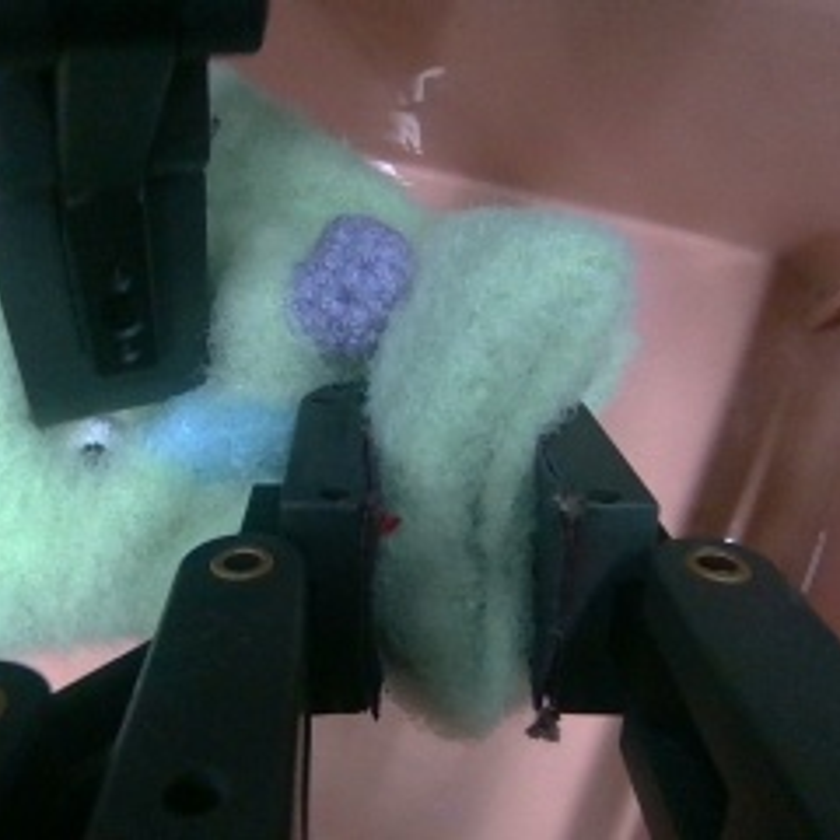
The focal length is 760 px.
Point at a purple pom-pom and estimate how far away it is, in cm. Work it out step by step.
Pixel: (351, 278)
Opposite edges: (315, 342), (384, 225)
Apparent span = √((384 - 315)² + (342 - 225)²) = 136 px
Real span ≈ 1.8 cm
Distance = focal length × real span / apparent span = 760 × 1.8 / 136 = 10.1 cm
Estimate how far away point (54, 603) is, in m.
0.087
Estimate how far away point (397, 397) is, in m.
0.090
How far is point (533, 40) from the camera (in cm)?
12.7
